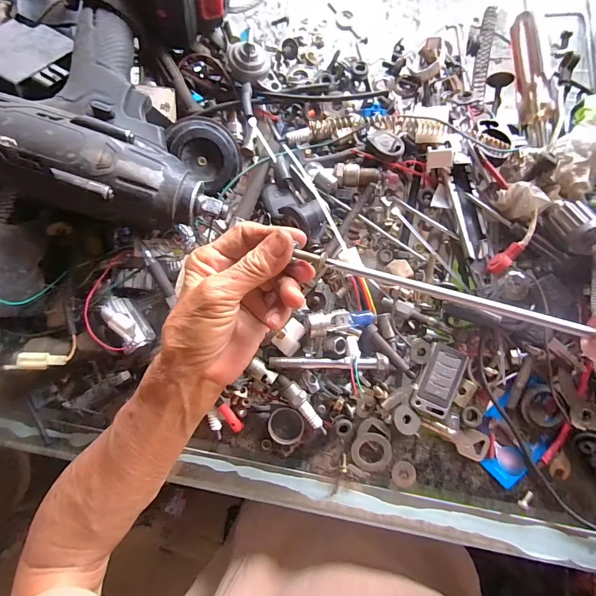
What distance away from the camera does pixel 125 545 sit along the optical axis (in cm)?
94.5

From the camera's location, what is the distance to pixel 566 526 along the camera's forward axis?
286 millimetres

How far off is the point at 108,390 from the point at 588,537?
1.357ft

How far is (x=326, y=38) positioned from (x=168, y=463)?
409 millimetres

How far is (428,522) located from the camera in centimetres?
29.7

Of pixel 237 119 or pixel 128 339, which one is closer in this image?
pixel 128 339

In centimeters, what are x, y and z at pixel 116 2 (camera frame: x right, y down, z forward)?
(-14.1, -23.0, 27.5)

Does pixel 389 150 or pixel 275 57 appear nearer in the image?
pixel 389 150

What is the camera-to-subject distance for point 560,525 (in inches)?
11.33

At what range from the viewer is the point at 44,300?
0.979 feet

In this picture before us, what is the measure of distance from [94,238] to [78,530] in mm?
230

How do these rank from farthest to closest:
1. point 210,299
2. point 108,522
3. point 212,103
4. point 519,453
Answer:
point 212,103, point 519,453, point 108,522, point 210,299

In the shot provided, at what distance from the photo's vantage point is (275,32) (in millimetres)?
346

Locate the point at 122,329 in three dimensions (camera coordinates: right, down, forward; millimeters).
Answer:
(-136, 24, 273)

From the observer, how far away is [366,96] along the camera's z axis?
32.6cm

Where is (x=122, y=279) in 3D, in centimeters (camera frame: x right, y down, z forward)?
(-14.5, -1.5, 29.1)

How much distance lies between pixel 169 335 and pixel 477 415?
0.823ft

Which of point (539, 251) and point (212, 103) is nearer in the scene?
point (539, 251)

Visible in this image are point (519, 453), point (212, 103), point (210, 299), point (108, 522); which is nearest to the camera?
point (210, 299)

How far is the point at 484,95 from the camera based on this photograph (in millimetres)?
321

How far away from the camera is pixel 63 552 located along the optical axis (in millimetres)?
266

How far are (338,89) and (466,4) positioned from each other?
151mm

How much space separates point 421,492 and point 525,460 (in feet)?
0.29
